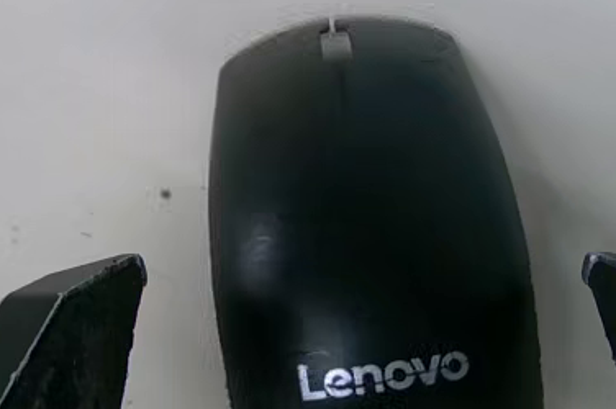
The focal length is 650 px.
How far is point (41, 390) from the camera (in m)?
0.065
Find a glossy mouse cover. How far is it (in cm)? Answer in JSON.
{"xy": [377, 316], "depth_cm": 9.9}
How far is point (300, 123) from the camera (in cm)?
11.8
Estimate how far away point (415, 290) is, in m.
0.100
